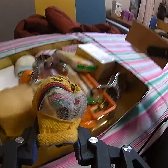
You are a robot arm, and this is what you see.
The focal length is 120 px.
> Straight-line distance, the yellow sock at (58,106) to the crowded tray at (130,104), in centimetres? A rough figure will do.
20 cm
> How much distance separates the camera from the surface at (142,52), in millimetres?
196 mm
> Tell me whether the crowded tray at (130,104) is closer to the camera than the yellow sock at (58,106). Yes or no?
No
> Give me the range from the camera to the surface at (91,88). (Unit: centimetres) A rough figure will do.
21 cm
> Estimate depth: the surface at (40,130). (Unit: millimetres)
80 mm
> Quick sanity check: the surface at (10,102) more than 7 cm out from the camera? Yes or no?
Yes
